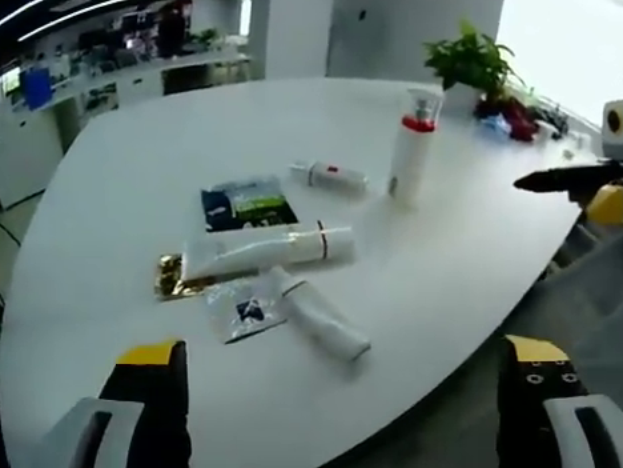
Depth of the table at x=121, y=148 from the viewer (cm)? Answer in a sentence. The distance from the camera to the table at x=121, y=148 comes out to 53 cm.
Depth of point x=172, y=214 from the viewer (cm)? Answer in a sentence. The distance from the camera to point x=172, y=214 comes out to 36 cm.
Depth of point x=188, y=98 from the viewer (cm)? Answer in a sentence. The distance from the camera to point x=188, y=98 comes out to 86 cm.
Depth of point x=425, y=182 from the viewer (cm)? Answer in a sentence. The distance from the camera to point x=425, y=182 comes out to 46 cm.
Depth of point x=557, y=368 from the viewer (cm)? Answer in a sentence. The distance from the camera to point x=557, y=368 comes out to 6 cm.
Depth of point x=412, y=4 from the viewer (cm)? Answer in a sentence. The distance from the camera to point x=412, y=4 comes out to 196 cm.
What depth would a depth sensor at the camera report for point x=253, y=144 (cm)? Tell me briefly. The camera sees point x=253, y=144 at a depth of 53 cm.
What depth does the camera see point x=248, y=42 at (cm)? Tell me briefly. The range from the camera to point x=248, y=42 is 246 cm.
